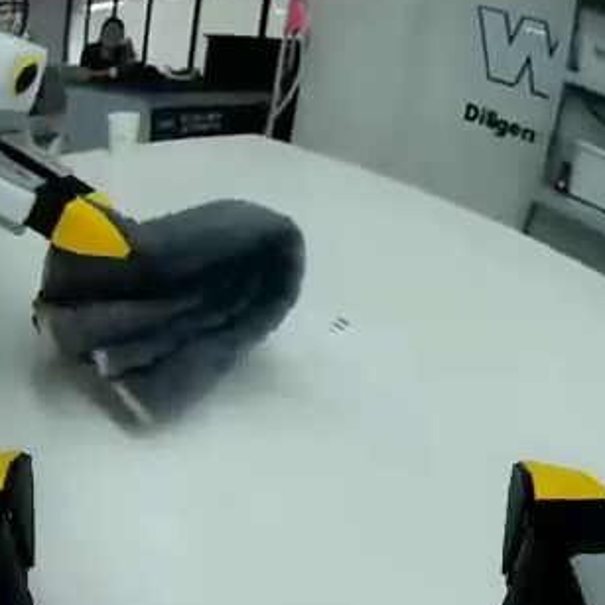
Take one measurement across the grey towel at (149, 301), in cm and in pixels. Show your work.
Real span ≈ 15.1 cm
Endpoints: (85, 361), (254, 204)
Span in pixels = sqrt((254 - 85)^2 + (361 - 204)^2) = 231 px
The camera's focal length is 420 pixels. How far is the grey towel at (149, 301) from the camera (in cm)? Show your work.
Depth = focal length * real span / span in pixels = 420 * 15.1 / 231 = 27.5 cm
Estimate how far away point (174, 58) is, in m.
4.229
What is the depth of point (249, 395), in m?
0.292
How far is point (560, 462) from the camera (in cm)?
24.3
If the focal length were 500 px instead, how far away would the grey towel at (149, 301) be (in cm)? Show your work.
Depth = focal length * real span / span in pixels = 500 * 15.1 / 231 = 32.7 cm
